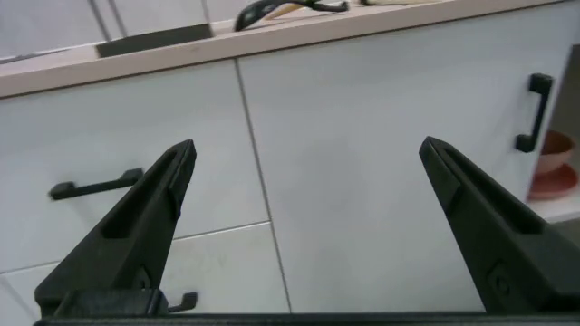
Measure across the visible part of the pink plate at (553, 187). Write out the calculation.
Actual size ≈ 5.4 cm
Opposite edges: (547, 173), (558, 198)
Size in pixels = √((558 − 547)² + (198 − 173)²) = 27 px
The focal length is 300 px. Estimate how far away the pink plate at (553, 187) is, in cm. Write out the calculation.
Depth = focal length × actual size / size in pixels = 300 × 5.4 / 27 = 60.0 cm
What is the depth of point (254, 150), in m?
0.360
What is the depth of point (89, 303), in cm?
6.3
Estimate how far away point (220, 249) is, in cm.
42.0
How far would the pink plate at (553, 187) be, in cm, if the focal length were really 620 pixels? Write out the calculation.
Depth = focal length × actual size / size in pixels = 620 × 5.4 / 27 = 124.0 cm
